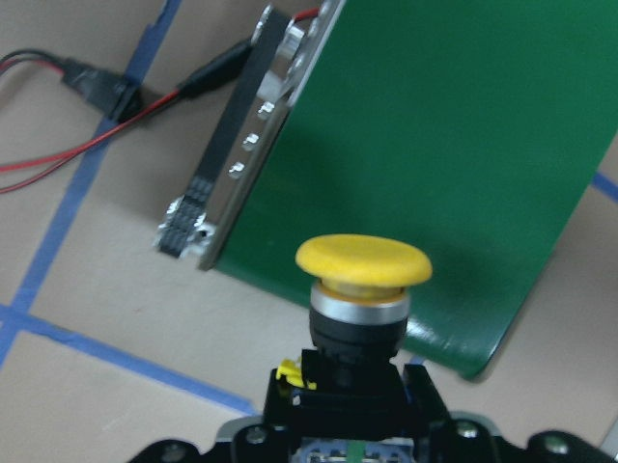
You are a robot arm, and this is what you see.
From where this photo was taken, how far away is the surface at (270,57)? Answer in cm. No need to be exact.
21 centimeters.
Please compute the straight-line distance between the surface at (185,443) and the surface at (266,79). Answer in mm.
155 millimeters.
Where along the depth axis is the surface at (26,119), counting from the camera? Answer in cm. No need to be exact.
23 centimeters.
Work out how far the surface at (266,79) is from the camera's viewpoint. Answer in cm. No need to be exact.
21 centimeters.
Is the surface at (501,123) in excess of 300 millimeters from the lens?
No.
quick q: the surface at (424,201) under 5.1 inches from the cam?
No.
